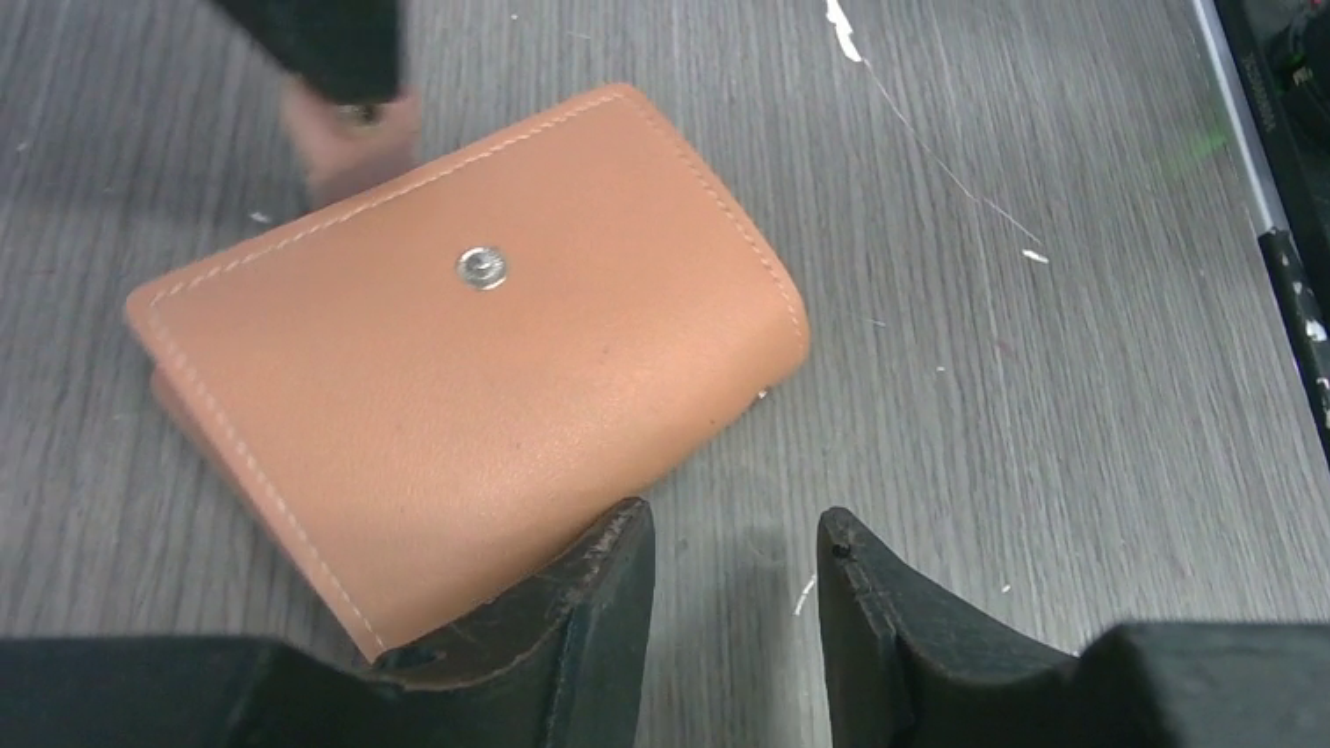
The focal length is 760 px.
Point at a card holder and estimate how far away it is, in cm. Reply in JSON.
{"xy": [452, 360], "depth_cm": 13.4}
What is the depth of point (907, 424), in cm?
18.7
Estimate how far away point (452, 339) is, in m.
0.14
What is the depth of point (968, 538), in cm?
18.2
